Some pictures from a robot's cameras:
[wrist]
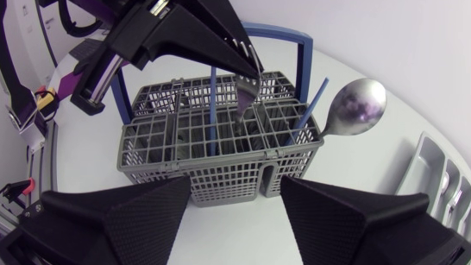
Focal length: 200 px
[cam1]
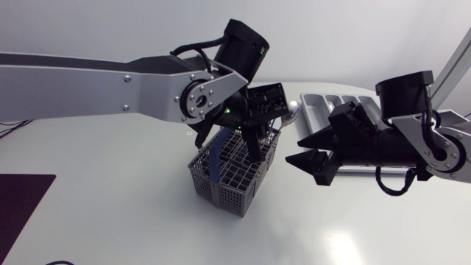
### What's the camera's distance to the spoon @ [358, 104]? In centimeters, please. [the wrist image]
Roughly 14.0 cm.

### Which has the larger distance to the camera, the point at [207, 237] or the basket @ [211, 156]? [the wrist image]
The more distant is the point at [207, 237].

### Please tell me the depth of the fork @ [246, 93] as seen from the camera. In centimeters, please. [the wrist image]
15.8 cm from the camera.

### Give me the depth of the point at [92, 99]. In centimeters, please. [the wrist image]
Its depth is about 9.8 cm.

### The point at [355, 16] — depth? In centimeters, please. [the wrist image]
Close to 46.3 cm.

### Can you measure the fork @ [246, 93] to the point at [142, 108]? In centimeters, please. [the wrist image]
Somewhere around 15.1 cm.

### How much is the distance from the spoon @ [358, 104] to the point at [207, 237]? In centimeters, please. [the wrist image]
Estimated: 23.7 cm.

